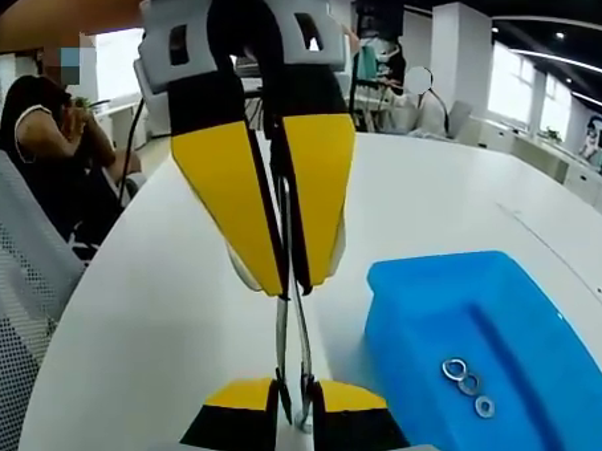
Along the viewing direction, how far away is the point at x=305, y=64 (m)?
0.081 metres
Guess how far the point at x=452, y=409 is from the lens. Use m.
0.119 metres
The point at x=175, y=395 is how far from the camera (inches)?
5.0 inches
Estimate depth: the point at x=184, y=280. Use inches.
8.4 inches
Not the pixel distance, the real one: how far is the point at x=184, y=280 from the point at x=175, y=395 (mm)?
104 millimetres
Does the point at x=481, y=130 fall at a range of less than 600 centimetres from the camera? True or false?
true
